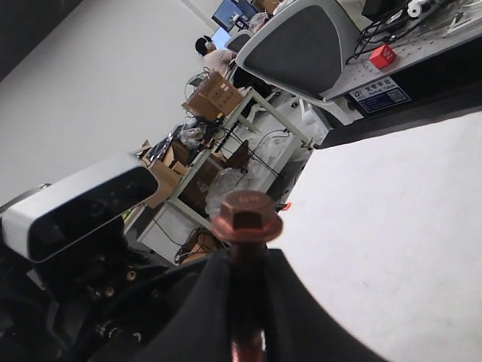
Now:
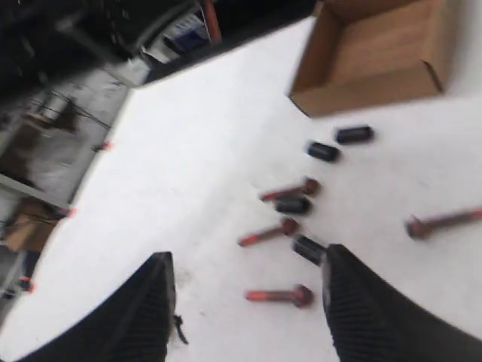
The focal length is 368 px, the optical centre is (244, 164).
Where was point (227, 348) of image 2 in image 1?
out of view
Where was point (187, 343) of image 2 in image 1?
out of view
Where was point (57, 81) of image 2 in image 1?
moved
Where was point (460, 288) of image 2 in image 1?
out of view
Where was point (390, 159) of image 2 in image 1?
out of view
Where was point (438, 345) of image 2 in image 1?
on the gripper
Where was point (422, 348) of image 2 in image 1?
on the gripper
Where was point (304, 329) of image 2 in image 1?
out of view
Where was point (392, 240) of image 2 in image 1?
out of view
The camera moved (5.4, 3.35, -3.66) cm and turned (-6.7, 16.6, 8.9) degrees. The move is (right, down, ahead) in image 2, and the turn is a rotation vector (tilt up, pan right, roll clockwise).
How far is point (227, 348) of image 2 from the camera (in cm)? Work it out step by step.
Match in image 1: out of view, so can't triangulate
Depth by eye ≈ 40.9 cm
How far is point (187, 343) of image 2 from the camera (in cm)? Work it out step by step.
Match in image 1: out of view, so can't triangulate
Depth by eye ≈ 45.6 cm
